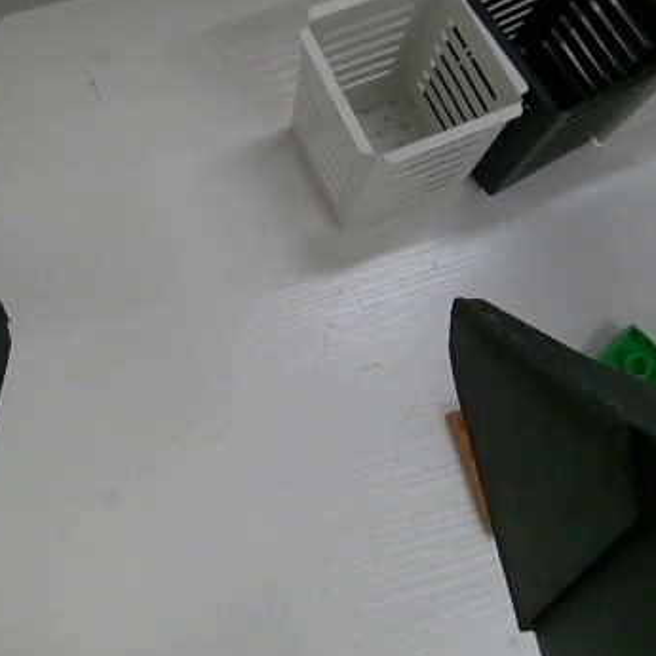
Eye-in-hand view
For the fingertips to be even with the white bin seen at (409, 90), the arm must advance 264 mm.
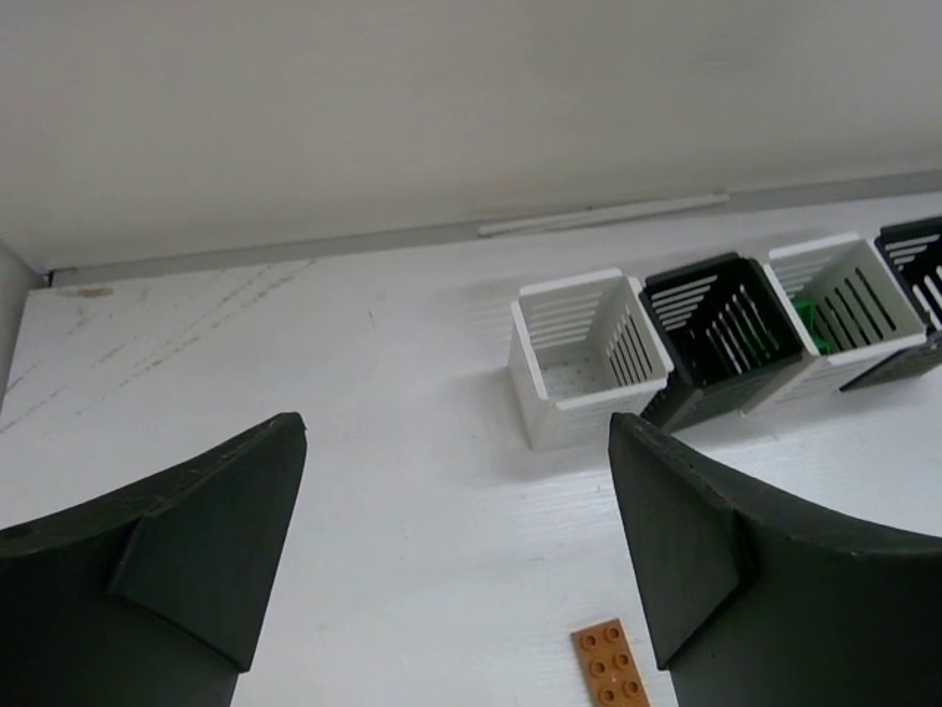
For the fingertips to be even with the orange-brown lego, the arm must advance 5 mm.
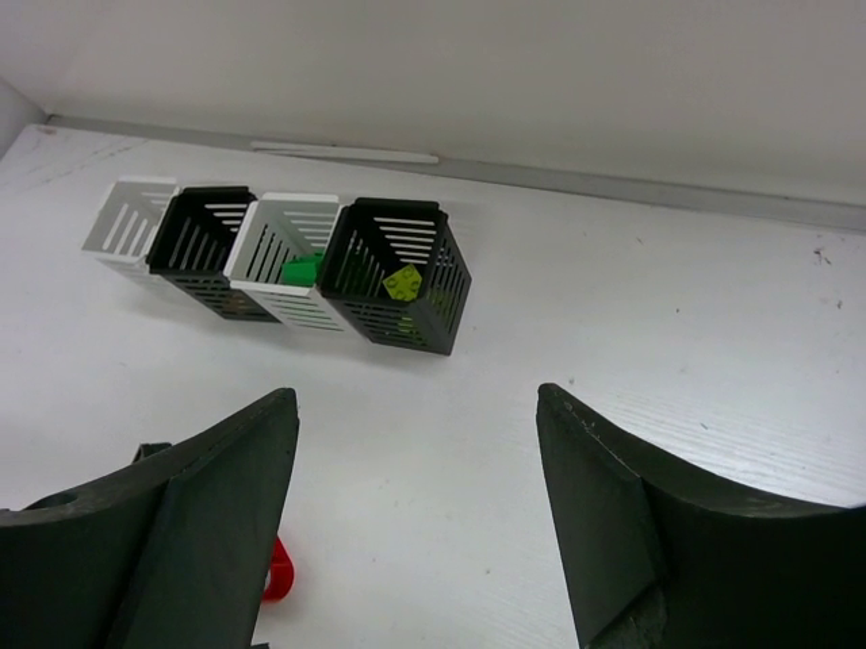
For the fingertips to be even with the black bin seen at (383, 235), the arm must advance 259 mm.
